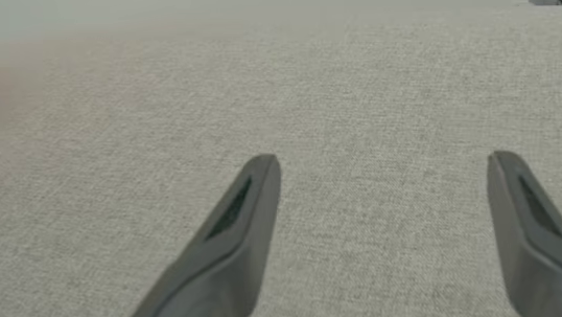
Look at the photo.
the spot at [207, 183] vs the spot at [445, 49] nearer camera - The spot at [207, 183].
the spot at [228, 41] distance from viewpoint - 38.0 centimetres.
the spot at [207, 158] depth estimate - 24.8 centimetres.
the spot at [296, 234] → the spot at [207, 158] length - 7.3 centimetres.
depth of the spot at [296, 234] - 19.3 centimetres.
